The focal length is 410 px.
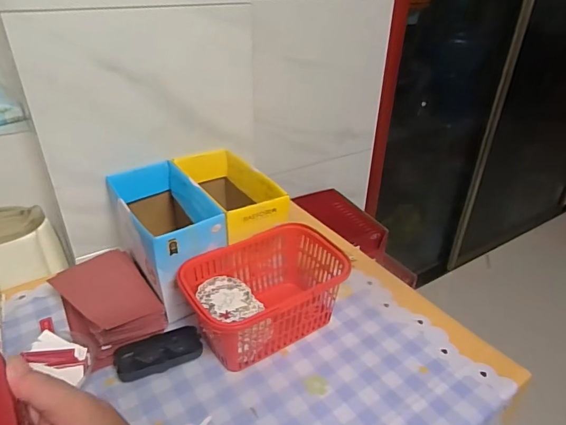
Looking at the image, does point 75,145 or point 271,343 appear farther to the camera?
point 75,145

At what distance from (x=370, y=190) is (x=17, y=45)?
0.958 meters

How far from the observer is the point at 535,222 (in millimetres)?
2317

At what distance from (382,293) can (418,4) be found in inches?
36.91

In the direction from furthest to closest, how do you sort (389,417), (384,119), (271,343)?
(384,119)
(271,343)
(389,417)

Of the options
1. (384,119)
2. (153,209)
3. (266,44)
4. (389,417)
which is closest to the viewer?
(389,417)

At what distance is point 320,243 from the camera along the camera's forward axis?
0.638 meters

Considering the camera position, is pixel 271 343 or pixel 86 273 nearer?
pixel 271 343

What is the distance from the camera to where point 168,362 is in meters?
0.557

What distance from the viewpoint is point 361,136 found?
114.4 centimetres

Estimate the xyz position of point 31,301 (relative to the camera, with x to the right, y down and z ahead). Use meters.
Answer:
(-0.403, 0.142, 0.662)

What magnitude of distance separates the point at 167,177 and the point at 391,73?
0.676 metres

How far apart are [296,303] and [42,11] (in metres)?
0.517

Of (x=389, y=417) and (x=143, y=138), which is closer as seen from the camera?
(x=389, y=417)

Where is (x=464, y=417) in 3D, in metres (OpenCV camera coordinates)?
(0.221, 0.249, 0.502)

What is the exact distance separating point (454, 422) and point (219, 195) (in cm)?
56.6

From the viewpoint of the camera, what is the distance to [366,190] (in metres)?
1.250

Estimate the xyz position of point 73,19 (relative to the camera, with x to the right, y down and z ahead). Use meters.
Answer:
(-0.295, -0.271, 0.580)

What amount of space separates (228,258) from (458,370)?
1.181ft

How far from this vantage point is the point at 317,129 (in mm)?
1136

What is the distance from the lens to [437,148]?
1.614 metres

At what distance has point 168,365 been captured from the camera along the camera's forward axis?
1.825ft

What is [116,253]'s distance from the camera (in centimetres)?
70.4
